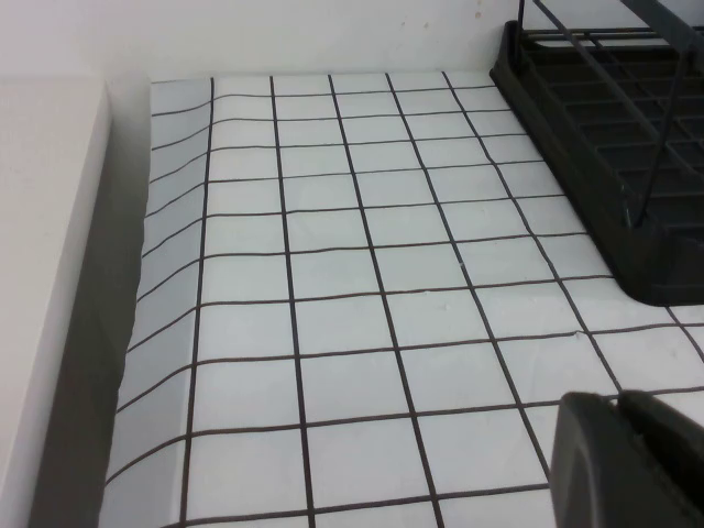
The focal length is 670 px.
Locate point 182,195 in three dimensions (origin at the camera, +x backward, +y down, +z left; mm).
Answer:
(-438, -49, 113)

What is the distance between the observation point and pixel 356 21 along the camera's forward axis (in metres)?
0.56

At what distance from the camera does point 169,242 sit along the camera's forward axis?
1.313 feet

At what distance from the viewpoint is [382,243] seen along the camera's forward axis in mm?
399

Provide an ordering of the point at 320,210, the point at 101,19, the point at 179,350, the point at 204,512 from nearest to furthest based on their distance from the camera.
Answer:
the point at 204,512
the point at 179,350
the point at 320,210
the point at 101,19

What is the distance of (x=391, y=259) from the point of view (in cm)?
38.8

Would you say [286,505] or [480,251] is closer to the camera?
[286,505]

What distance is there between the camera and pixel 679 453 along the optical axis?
3.61 inches

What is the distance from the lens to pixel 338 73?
1.911 feet

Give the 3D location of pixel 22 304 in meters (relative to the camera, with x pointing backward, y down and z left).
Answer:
(-0.353, 0.018, 0.174)

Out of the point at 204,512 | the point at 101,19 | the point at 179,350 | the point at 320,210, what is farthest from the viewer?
the point at 101,19

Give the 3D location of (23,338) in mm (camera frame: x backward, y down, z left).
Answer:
(-335, 34, 164)

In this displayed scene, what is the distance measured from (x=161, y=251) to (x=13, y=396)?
0.12 metres

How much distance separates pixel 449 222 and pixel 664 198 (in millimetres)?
141

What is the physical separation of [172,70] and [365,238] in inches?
10.50

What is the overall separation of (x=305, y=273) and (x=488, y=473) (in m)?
0.15

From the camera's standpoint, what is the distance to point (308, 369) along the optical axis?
1.056 feet

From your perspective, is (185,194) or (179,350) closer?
(179,350)

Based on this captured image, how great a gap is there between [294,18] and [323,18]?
0.95 inches

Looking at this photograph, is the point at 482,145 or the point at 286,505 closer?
the point at 286,505

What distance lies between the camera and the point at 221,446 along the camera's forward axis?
0.943ft

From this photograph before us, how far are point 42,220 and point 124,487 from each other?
7.94 inches

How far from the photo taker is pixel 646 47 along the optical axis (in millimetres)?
589
